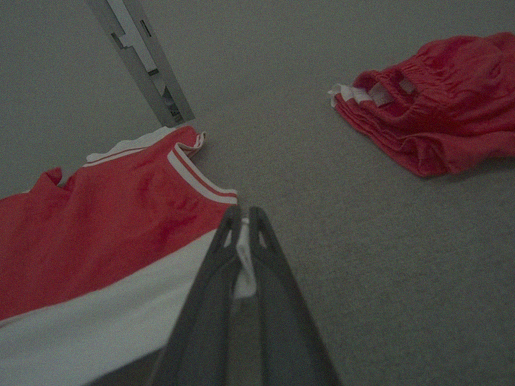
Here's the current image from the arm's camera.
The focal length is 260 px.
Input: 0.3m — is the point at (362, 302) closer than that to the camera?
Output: Yes.
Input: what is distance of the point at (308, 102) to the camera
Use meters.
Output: 0.316m.
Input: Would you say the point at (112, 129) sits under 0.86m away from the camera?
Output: Yes.
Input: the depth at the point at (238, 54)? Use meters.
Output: It's about 0.623m away.
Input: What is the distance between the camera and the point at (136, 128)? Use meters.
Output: Roughly 0.696m from the viewpoint.
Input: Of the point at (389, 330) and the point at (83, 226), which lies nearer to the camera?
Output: Closer: the point at (389, 330)
